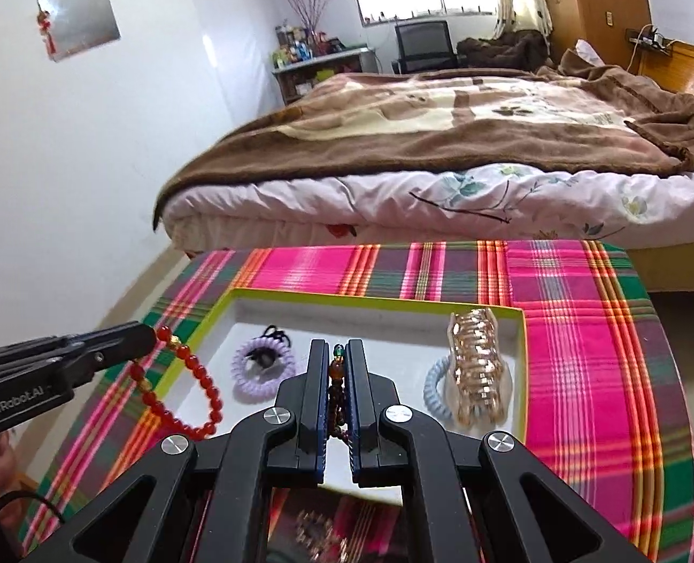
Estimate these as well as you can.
> Check whether point column 167, row 70 lies at a greater depth than point column 452, row 170.
Yep
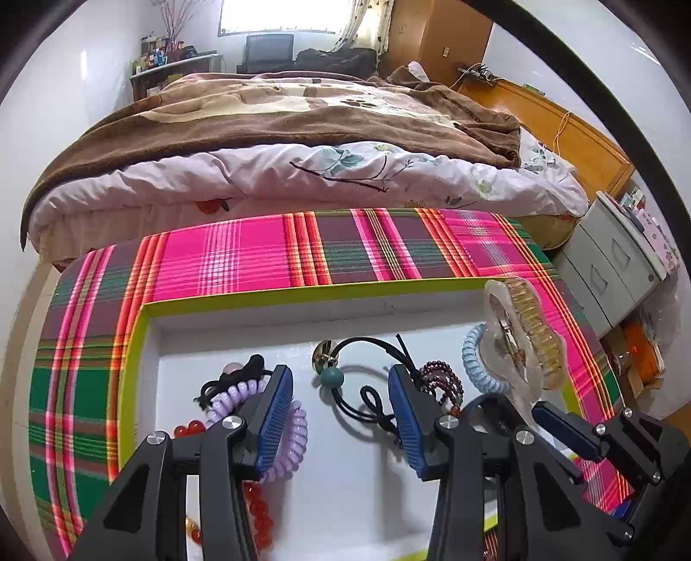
> Check whether point column 229, row 269 lies at a greater depth than point column 436, row 365.
Yep
